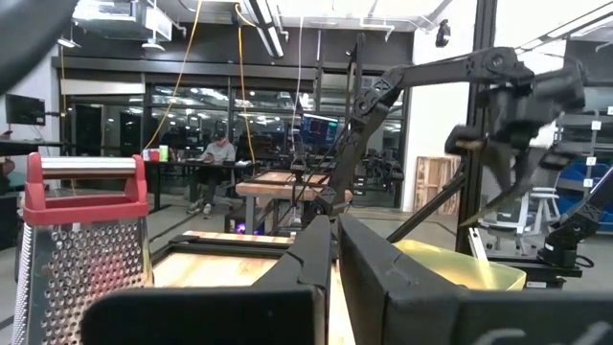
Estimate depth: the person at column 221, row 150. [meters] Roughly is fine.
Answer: Approximately 4.4 m.
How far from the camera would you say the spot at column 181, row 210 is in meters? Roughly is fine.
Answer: Approximately 4.5 m.
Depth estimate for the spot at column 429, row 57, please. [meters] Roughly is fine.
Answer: Approximately 4.6 m.
